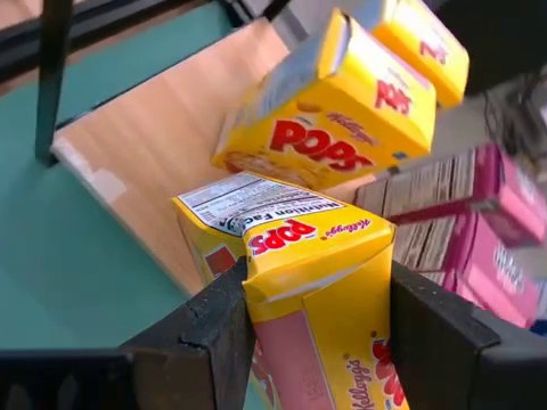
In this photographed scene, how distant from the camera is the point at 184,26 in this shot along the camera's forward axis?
31.3 cm

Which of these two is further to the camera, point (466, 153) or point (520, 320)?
point (466, 153)

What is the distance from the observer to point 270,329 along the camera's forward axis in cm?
8.6

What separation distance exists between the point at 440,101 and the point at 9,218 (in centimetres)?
26.5

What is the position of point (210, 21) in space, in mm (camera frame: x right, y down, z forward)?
(-56, -163, 329)

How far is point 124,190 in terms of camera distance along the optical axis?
221 millimetres

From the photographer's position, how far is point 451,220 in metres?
0.20

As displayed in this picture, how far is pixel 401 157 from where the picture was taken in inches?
7.57

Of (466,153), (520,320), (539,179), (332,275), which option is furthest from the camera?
(539,179)

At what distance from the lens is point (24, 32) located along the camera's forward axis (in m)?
0.23

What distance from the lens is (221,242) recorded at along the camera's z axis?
0.11 meters

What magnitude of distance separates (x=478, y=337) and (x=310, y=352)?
0.130 feet

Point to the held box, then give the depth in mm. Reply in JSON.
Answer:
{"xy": [309, 297], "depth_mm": 84}

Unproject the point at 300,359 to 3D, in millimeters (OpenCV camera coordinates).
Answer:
(7, 37, 88)

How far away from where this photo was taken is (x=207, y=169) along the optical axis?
9.98 inches

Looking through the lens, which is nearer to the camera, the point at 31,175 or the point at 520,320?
the point at 520,320

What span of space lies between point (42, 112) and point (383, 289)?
0.18m

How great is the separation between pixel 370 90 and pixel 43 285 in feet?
0.71
